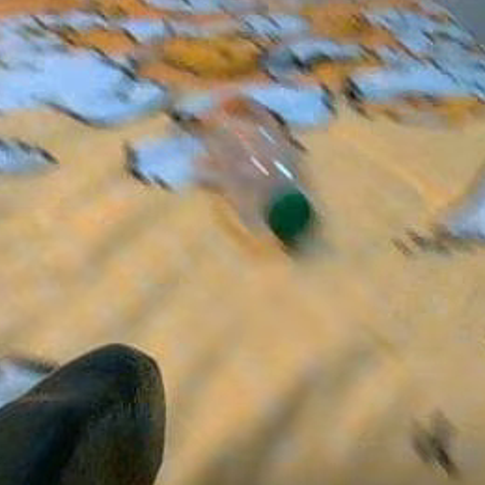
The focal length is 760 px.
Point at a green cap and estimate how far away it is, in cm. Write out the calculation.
Position in the image: (290, 211)
Endpoints: (272, 231), (307, 197)
Apparent span = √((307 - 272)² + (231 - 197)²) = 49 px
Actual span ≈ 2.8 cm
Distance = focal length × actual span / apparent span = 760 × 2.8 / 49 = 43.4 cm
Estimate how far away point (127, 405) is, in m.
0.089
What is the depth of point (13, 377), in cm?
35.6
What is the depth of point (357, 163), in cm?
55.9
